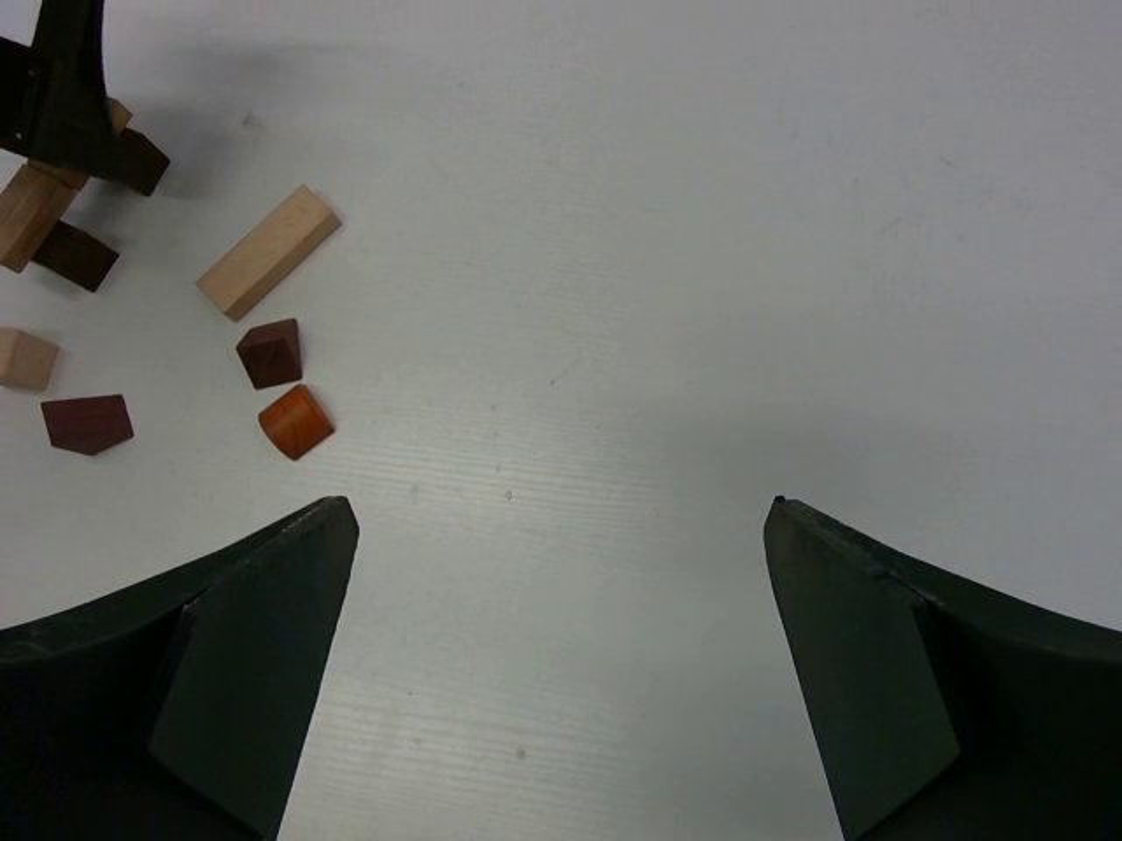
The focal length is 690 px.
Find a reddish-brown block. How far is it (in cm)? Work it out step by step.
Position in the image: (88, 424)
Endpoints: (85, 398), (90, 453)
Apparent span = sqrt((90 - 85)^2 + (453 - 398)^2) = 55 px
True span ≈ 3.3 cm
Distance = focal length * true span / apparent span = 690 * 3.3 / 55 = 41.4 cm
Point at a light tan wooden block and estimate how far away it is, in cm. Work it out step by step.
Position in the image: (267, 254)
Endpoints: (214, 304), (323, 202)
Apparent span = sqrt((323 - 214)^2 + (304 - 202)^2) = 149 px
True span ≈ 8.8 cm
Distance = focal length * true span / apparent span = 690 * 8.8 / 149 = 40.8 cm
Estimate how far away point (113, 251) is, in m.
0.432
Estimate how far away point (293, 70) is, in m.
0.459
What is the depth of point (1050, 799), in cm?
6.4
